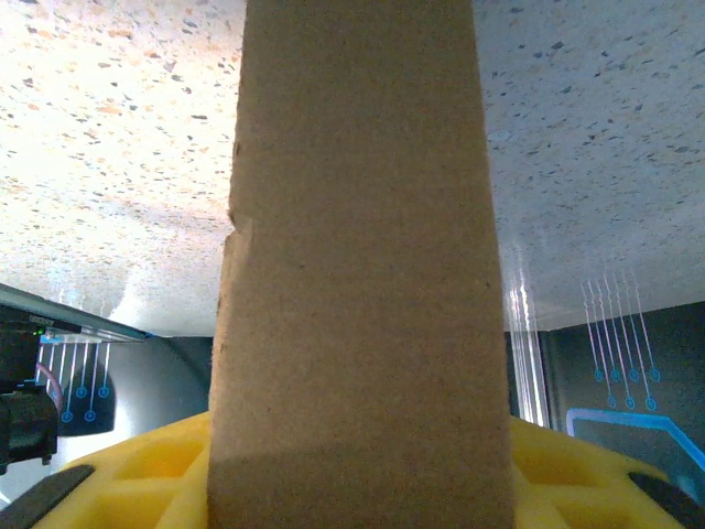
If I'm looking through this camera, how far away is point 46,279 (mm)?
308
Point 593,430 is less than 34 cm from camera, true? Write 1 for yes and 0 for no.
0
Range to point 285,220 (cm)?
6.1
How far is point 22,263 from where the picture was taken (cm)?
26.9
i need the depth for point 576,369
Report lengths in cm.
73.8
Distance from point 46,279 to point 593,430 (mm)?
771
